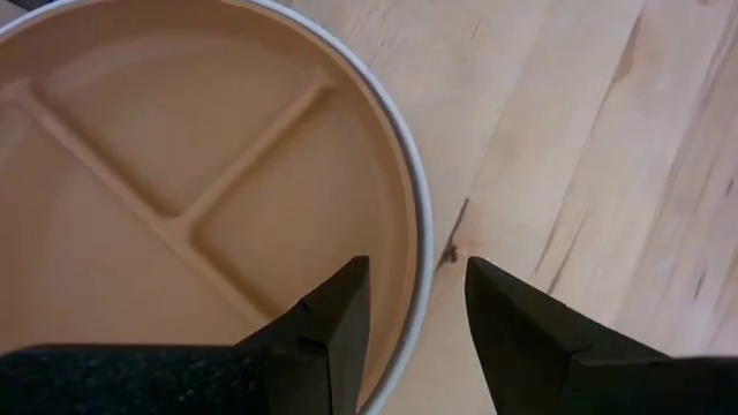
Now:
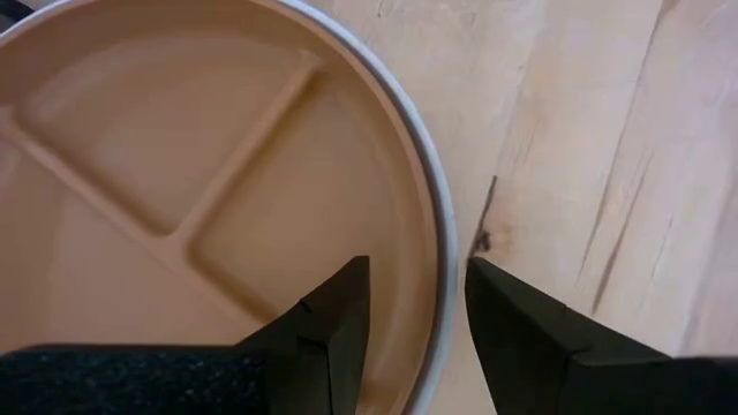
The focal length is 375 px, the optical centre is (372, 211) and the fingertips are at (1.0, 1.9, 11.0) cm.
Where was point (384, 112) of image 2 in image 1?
[384, 133]
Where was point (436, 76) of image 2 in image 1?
[427, 105]
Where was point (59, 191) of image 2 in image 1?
[66, 163]
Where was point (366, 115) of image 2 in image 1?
[365, 133]
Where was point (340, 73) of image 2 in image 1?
[347, 93]
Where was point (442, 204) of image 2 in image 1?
[424, 218]
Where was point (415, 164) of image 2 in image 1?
[406, 181]
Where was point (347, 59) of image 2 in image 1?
[355, 80]
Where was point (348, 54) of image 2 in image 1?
[356, 76]
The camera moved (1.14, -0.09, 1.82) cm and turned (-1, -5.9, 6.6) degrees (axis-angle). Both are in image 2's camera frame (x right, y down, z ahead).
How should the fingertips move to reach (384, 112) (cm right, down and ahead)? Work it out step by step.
In image 1: (384, 133)
Lens distortion: small
Corrected for the turn = (384, 133) rotated by (1, 5.9, -6.6) degrees = (413, 122)
Parallax in x = 413 - 384 = 29 px
Pixels from centre = 413 - 372 = 41 px
Depth = (focal length * move right - pixels from centre * move ahead) / parallax = (375 * 1.14 - 41 * 1.82) / 29 = (427.5 - 74.62) / 29 = 352.88 / 29 = 12.2 cm
Right of the camera = (x - centre x) * depth / focal length = (384 - 372) * 12.2 / 375 = 0.4 cm
Down from the camera = (y - centre y) * depth / focal length = (112 - 211) * 12.2 / 375 = -3.2 cm
Offset = (right, down, depth) - fingertips = (0.4, -3.2, 12.2) - (1.0, 1.9, 11.0) = (-0.6, -5.1, 1.2) cm
Between the fingers? no
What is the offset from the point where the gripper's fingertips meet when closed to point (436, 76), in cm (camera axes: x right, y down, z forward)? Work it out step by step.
In image 1: (427, 105)
Lens distortion: small
Corrected for the turn = (427, 105) rotated by (1, 5.9, -6.6) degrees = (454, 88)
Parallax in x = 454 - 436 = 18 px
Pixels from centre = 454 - 372 = 82 px
Depth = (focal length * move right - pixels from centre * move ahead) / parallax = (375 * 1.14 - 82 * 1.82) / 18 = (427.5 - 149.24) / 18 = 278.26 / 18 = 15.5 cm
Right of the camera = (x - centre x) * depth / focal length = (436 - 372) * 15.5 / 375 = 2.6 cm
Down from the camera = (y - centre y) * depth / focal length = (76 - 211) * 15.5 / 375 = -5.6 cm
Offset = (right, down, depth) - fingertips = (2.6, -5.6, 15.5) - (1.0, 1.9, 11.0) = (1.6, -7.5, 4.5) cm
Between the fingers? no
